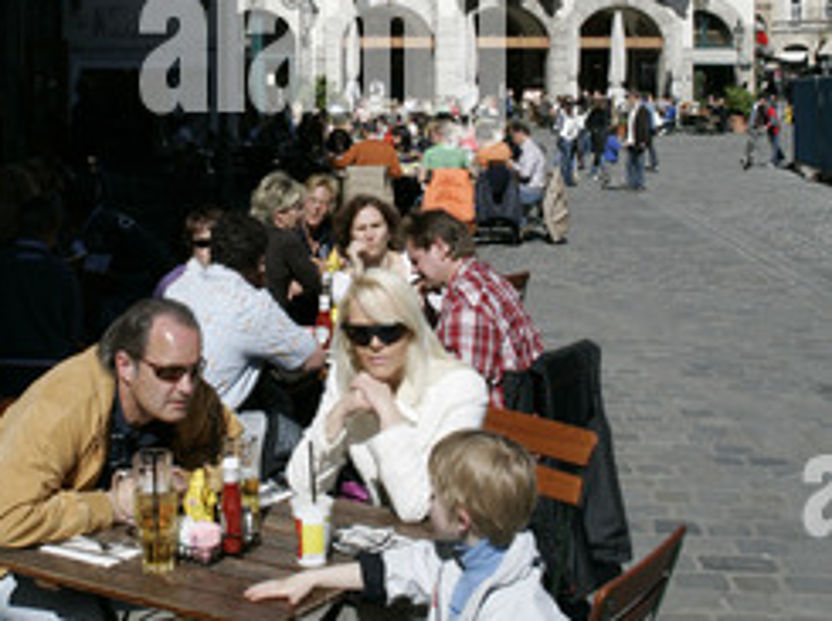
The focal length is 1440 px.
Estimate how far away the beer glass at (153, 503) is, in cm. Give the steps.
Opposite edges: (155, 448), (158, 572)
True size ≈ 34.2 cm
Size in pixels = √((158 − 155)² + (572 − 448)²) = 124 px
Depth = focal length × true size / size in pixels = 1440 × 34.2 / 124 = 397.2 cm
